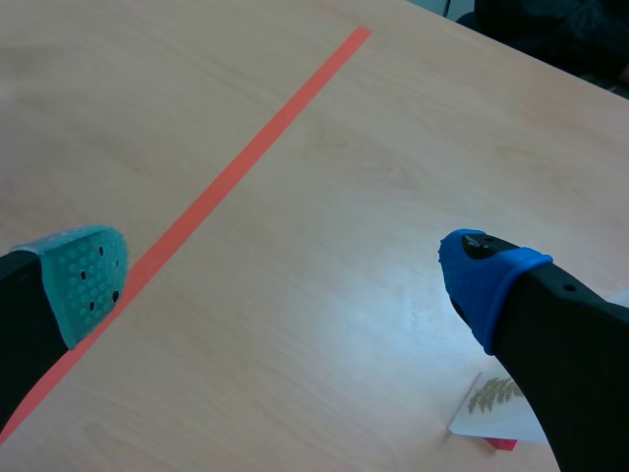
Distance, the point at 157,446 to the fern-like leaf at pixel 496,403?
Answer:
243 millimeters
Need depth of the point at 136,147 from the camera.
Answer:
386 millimeters
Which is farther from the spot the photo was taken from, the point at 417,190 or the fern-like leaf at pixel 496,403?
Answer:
the point at 417,190
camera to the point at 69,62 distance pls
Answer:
429 millimeters
